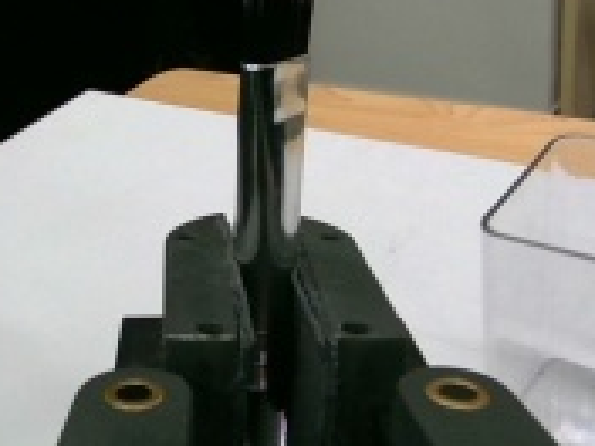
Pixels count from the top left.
- checking depth order, the surface at 573,309 or the surface at 329,69 nearer the camera? Reply in plain English.
- The surface at 573,309 is closer.
- What depth would a depth sensor at the camera report for the surface at 258,231? Reply in plain English.
- 92 mm.
- How distant is the surface at 258,231 from the surface at 329,69? Reply in plain English.
- About 1719 mm, straight-line.
- dist the surface at 174,163 to the surface at 569,35? Reply in plain English.
- They're about 1157 mm apart.
- Camera-wise, the surface at 123,397 or the surface at 498,322, which is closer? Reply in plain English.
- The surface at 123,397 is closer to the camera.
- Need depth of the surface at 174,163 from the camera. Reply in plain English.
- About 499 mm from the camera.
